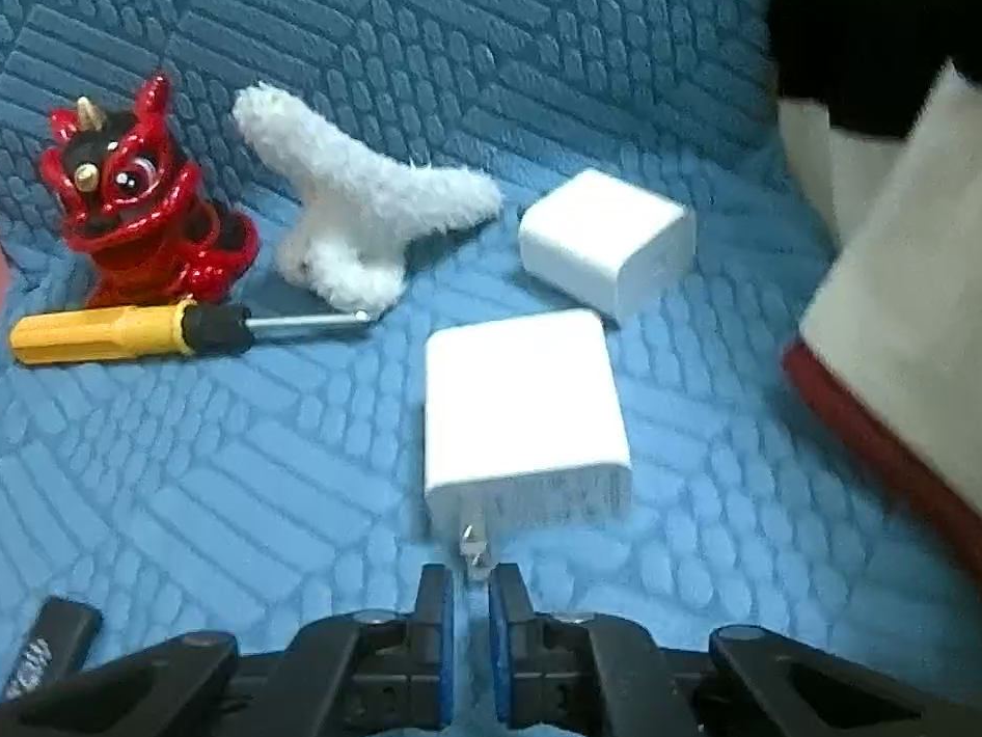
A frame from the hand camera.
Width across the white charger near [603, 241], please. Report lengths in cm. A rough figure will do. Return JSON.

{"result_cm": 5}

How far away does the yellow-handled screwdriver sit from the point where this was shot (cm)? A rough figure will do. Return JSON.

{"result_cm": 26}

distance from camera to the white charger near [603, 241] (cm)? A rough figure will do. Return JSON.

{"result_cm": 23}

